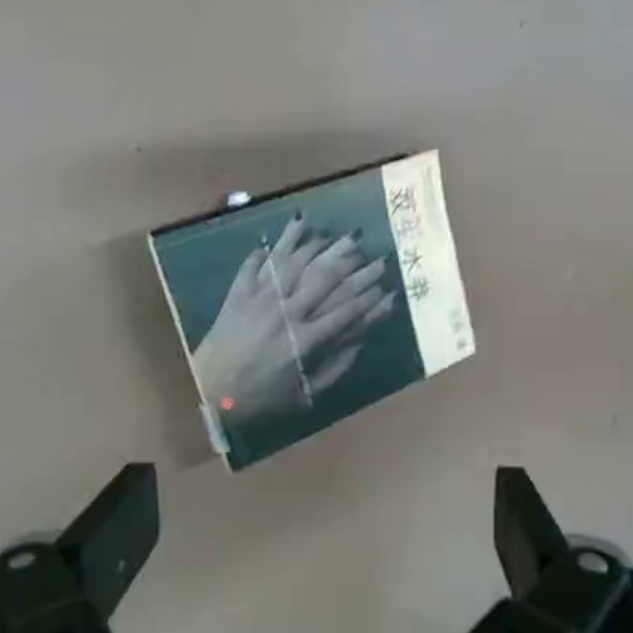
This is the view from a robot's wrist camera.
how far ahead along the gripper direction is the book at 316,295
9.3 inches.
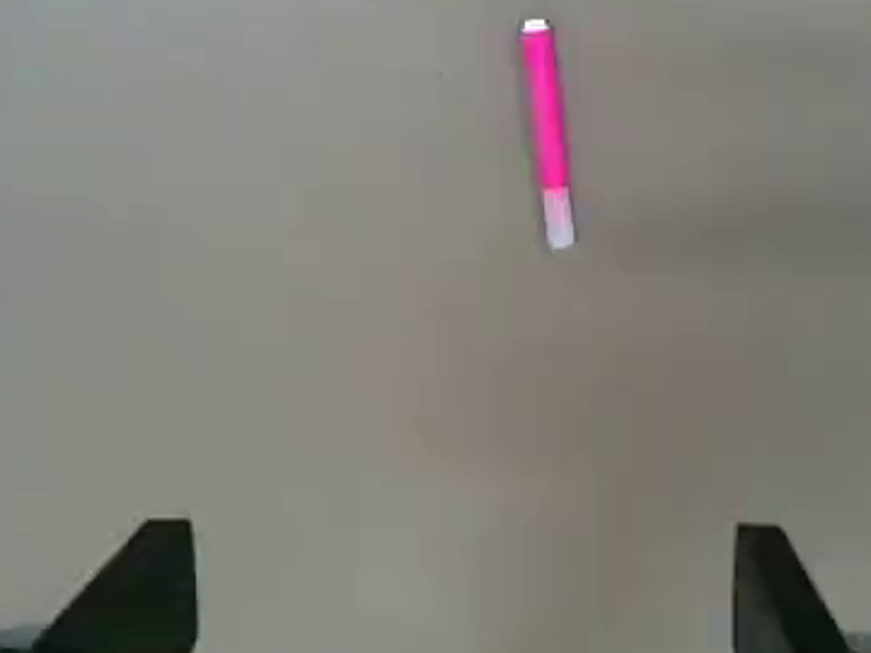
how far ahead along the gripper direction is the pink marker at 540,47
15.2 inches.
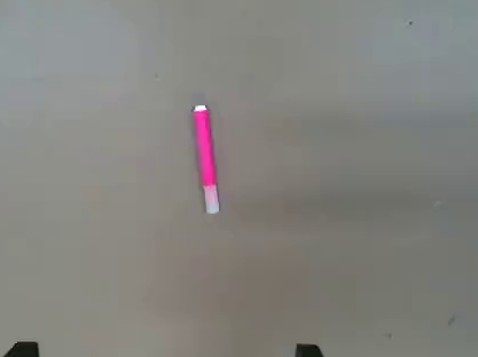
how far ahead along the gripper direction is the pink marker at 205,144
15.4 inches.
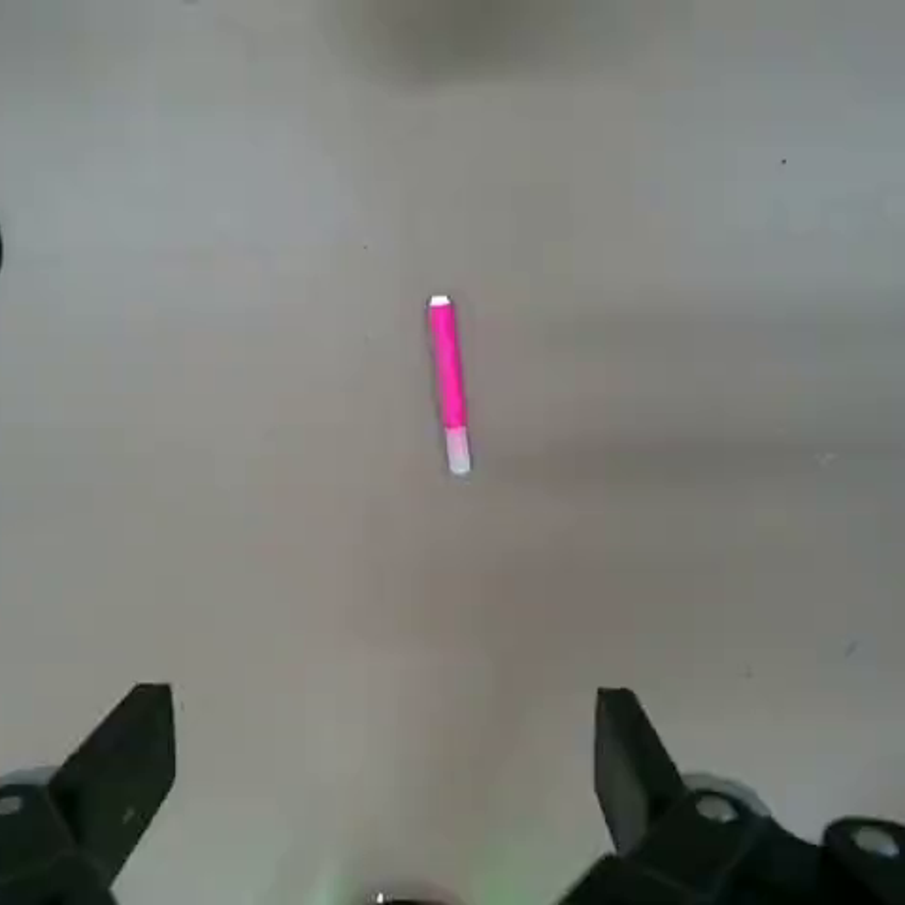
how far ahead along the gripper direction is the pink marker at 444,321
15.3 inches.
